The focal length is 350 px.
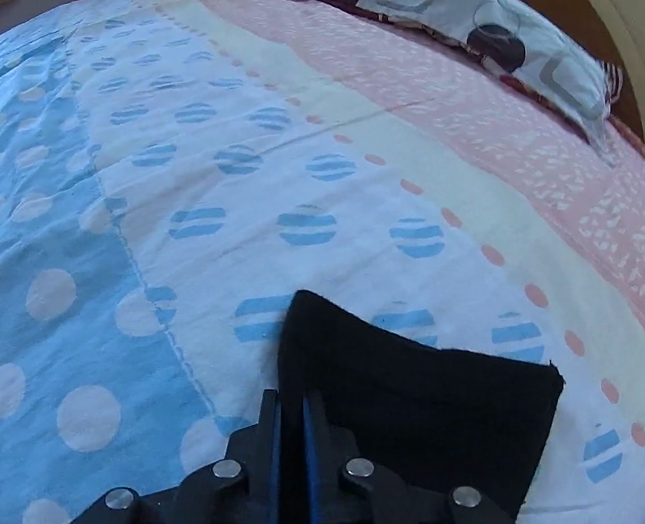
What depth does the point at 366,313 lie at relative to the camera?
0.479 feet

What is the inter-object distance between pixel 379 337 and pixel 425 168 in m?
0.138

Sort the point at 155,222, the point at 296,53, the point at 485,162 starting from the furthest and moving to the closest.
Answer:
the point at 296,53 → the point at 485,162 → the point at 155,222

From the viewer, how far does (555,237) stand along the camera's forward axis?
7.66 inches

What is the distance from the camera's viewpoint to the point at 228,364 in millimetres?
129

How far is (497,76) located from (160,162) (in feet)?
1.433

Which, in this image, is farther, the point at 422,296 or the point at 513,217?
the point at 513,217

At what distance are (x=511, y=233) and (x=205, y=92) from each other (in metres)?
0.250

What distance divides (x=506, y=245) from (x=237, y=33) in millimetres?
375

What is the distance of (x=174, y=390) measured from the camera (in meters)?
0.121

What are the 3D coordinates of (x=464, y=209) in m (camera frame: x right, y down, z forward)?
(0.086, -0.034, 0.197)

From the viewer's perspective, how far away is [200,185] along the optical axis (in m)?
0.189

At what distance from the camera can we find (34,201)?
0.167 m

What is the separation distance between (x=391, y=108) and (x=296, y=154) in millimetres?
115

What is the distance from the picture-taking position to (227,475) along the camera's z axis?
0.063 meters

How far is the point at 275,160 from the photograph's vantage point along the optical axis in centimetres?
20.9

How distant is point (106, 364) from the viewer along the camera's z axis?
12.2 centimetres

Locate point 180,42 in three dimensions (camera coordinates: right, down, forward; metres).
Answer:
(-0.152, -0.263, 0.320)

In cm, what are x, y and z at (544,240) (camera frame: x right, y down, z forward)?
(14.2, -1.8, 19.0)

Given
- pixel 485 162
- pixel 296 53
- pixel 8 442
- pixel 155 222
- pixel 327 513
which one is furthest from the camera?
pixel 296 53

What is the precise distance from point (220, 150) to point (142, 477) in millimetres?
190

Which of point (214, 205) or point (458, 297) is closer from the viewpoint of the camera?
point (458, 297)

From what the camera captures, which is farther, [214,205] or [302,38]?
[302,38]
